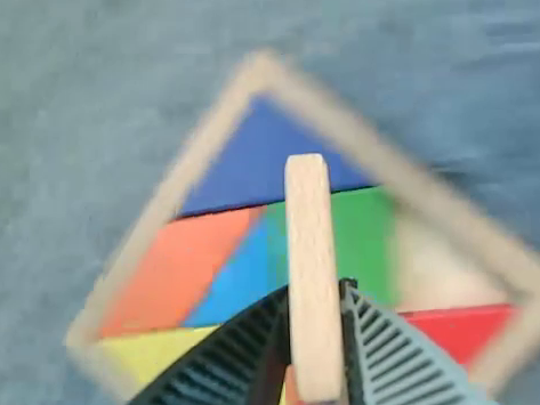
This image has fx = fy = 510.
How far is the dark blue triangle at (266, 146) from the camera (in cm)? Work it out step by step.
Physical size ≈ 3.3 cm
Endpoints: (258, 97), (276, 201)
Apparent size = √((276 − 258)² + (201 − 97)²) = 106 px
Distance = focal length × physical size ÷ apparent size = 510 × 3.3 ÷ 106 = 15.9 cm
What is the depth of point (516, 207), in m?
0.14
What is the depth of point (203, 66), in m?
0.17
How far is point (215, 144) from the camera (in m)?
0.17
